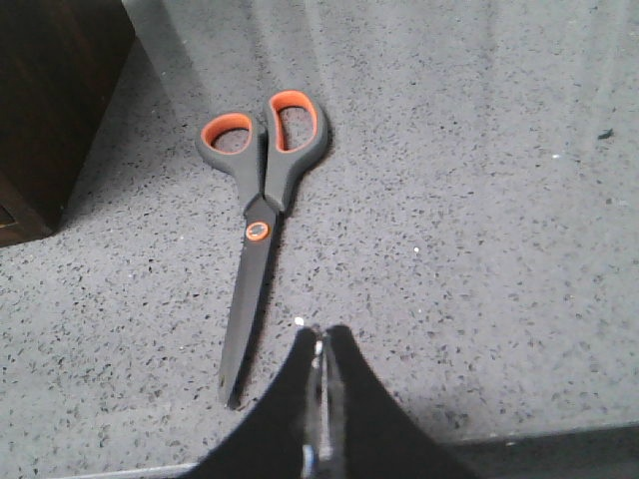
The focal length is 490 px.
### Estimate the true distance between pixel x=470, y=47 and pixel x=391, y=106. Reply in plain English.
Between pixel x=470, y=47 and pixel x=391, y=106, the distance is 3.1 inches.

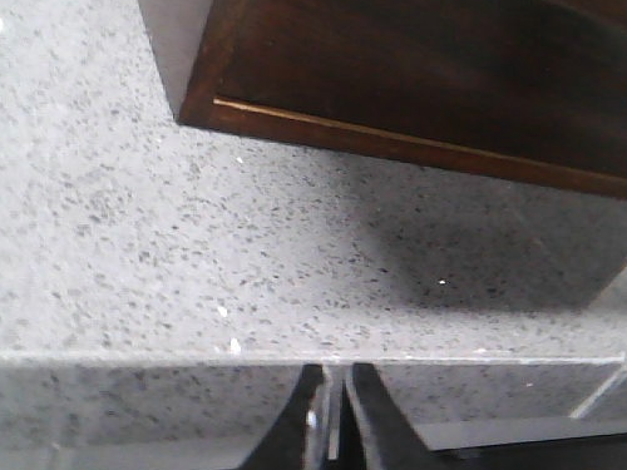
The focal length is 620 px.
### Estimate the true distance between pixel x=47, y=172 and pixel x=280, y=334. Reply in plain English.
Between pixel x=47, y=172 and pixel x=280, y=334, the distance is 3.5 inches.

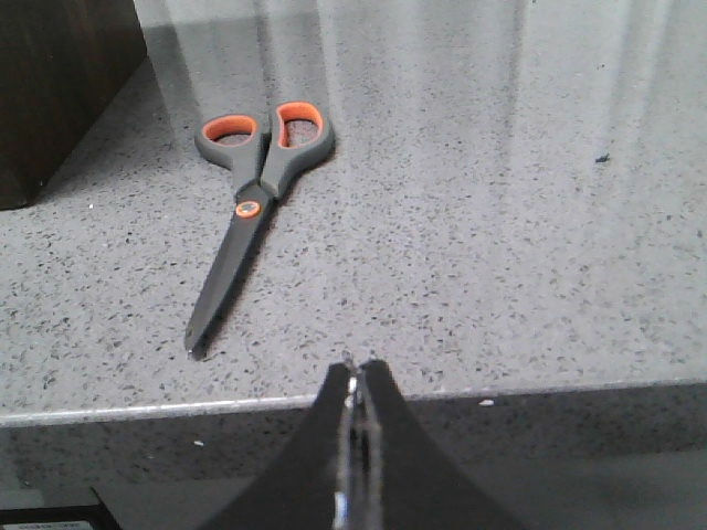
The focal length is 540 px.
### Estimate the true distance between pixel x=92, y=340 and pixel x=145, y=253. Reply in plain English.
Between pixel x=92, y=340 and pixel x=145, y=253, the distance is 2.1 inches.

